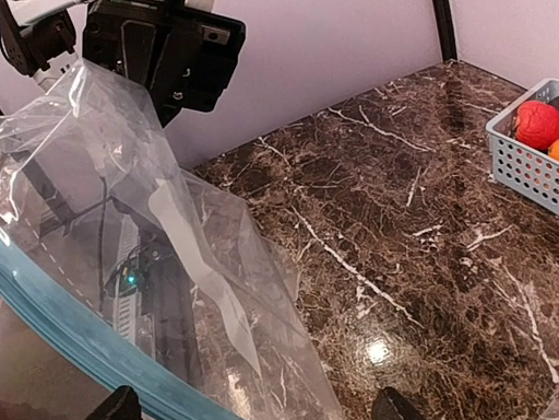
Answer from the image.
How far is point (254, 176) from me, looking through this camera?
26.3 inches, roughly.
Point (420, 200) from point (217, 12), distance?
~19.8 inches
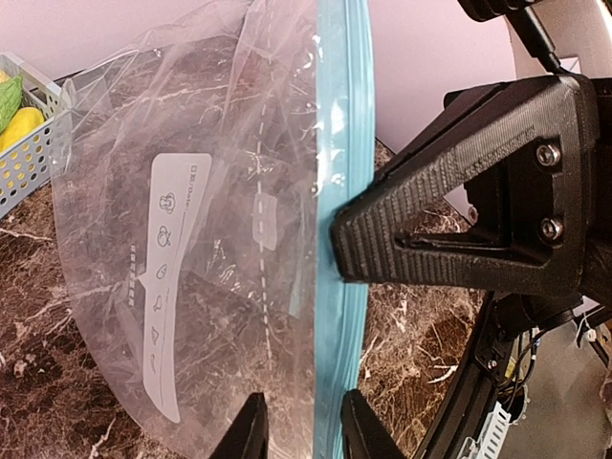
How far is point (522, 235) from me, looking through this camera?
3.4 inches, roughly.
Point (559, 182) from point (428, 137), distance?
~1.6 inches
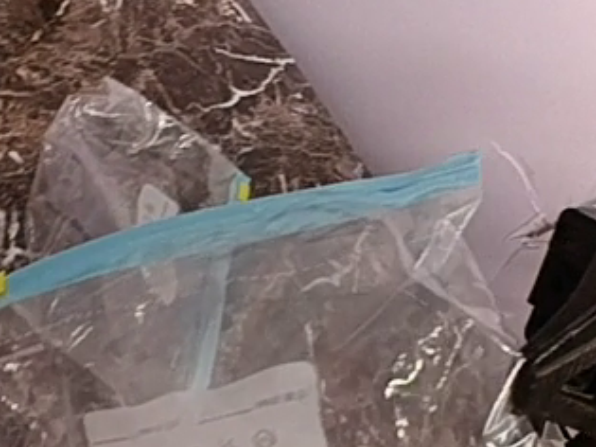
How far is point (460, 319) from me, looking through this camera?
6.8 inches, roughly.
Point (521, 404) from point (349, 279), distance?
~2.3 inches
